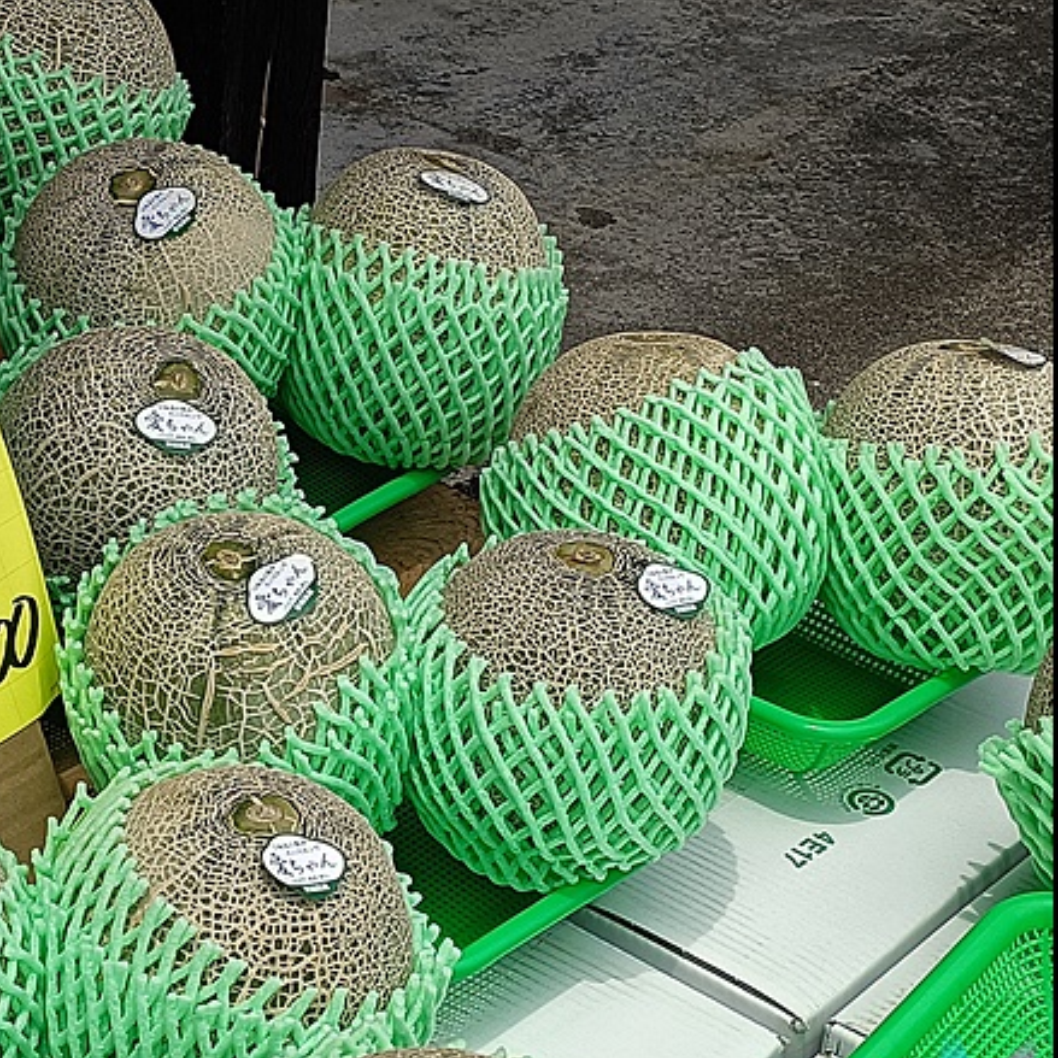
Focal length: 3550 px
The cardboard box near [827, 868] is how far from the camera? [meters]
I'd say 1.66 metres.
